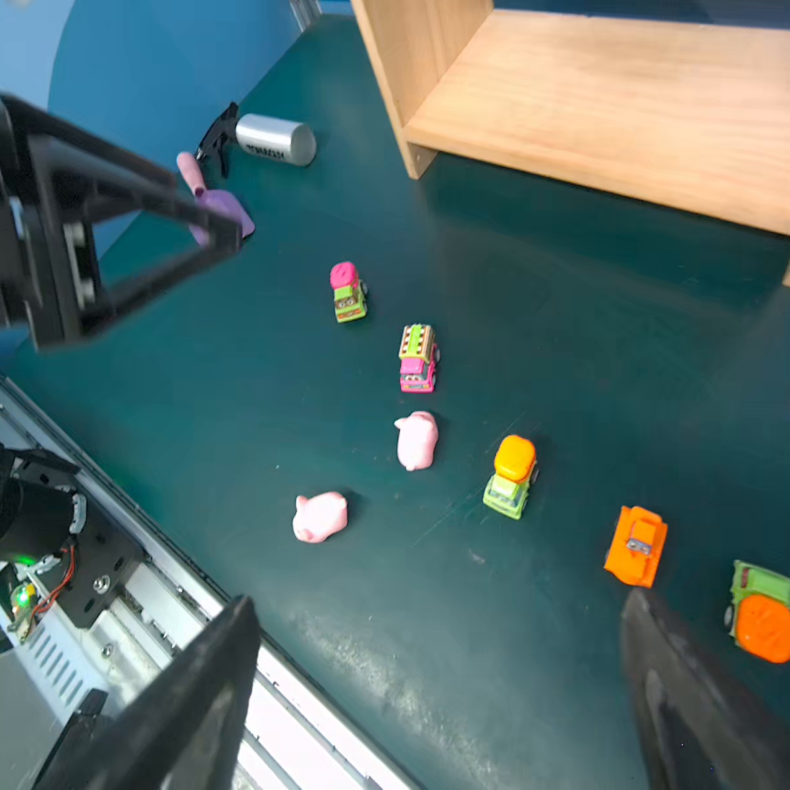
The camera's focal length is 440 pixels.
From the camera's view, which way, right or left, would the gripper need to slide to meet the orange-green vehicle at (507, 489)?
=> right
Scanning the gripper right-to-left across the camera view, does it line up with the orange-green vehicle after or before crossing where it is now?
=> before
